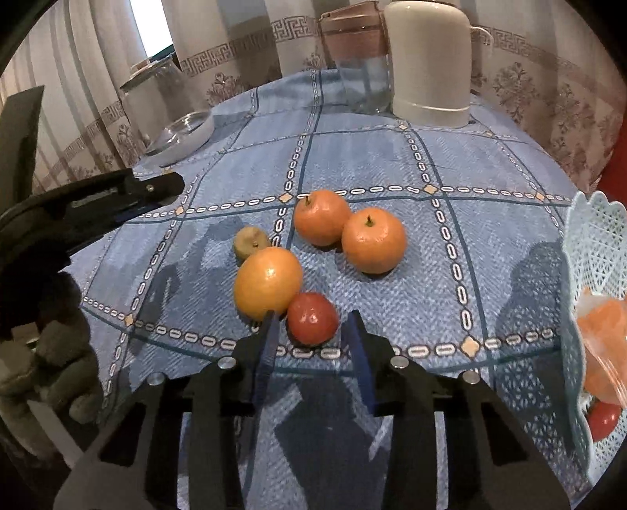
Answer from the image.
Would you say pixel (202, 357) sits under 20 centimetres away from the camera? Yes
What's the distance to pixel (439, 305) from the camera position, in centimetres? 12.4
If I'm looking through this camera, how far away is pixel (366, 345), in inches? 3.5
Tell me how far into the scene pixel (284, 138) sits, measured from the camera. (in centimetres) 29.0
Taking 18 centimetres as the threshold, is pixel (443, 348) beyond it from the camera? No
